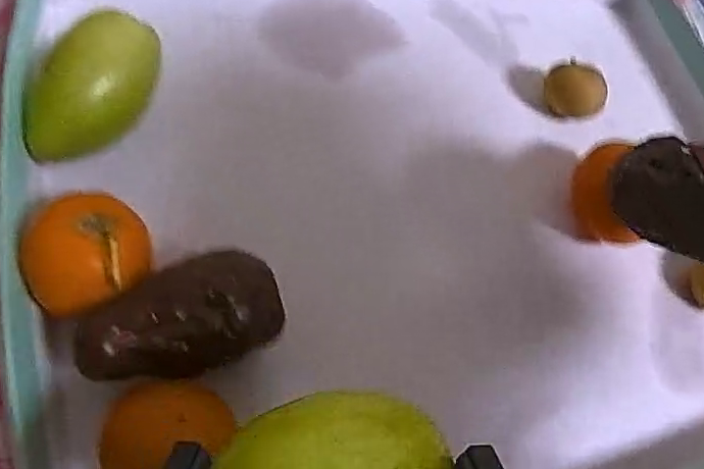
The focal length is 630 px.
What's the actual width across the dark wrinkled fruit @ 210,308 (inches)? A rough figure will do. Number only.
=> 1
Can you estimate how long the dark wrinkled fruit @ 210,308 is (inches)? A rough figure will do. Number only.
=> 2
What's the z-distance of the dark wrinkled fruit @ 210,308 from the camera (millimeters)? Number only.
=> 149
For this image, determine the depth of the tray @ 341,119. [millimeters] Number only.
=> 214
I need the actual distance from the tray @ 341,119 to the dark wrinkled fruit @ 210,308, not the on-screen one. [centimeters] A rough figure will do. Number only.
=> 10
